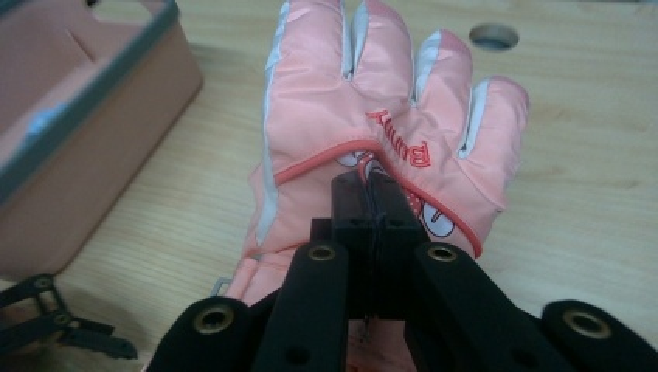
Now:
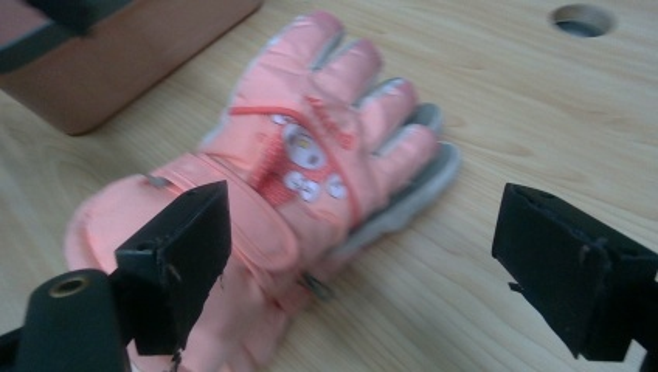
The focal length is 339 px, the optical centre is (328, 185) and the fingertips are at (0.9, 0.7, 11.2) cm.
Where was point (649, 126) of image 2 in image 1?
[583, 112]
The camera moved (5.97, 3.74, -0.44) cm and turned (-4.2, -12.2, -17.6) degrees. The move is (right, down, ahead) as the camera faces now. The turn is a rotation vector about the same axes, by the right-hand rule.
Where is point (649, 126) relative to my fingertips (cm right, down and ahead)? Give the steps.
Match in image 1: (583, 112)
Lens distortion: small
Corrected for the turn = (583, 112) rotated by (4.2, 12.2, 17.6) degrees = (742, 180)
Disparity in x = 742 − 649 = 93 px
Pixels from centre = 742 − 328 = 414 px
Depth = (focal length × move right − pixels from centre × move ahead) ÷ disparity = (339 × 5.97 − 414 × (-0.44)) ÷ 93 = (2023.83 − (-182.16)) ÷ 93 = 2205.99 ÷ 93 = 23.7 cm
Right of the camera ≈ 22.7 cm
Down from the camera ≈ -4.2 cm
Offset = (right, down, depth) − fingertips = (22.7, -4.2, 23.7) − (0.9, 0.7, 11.2) = (21.8, -4.9, 12.5) cm
Between the fingers? no
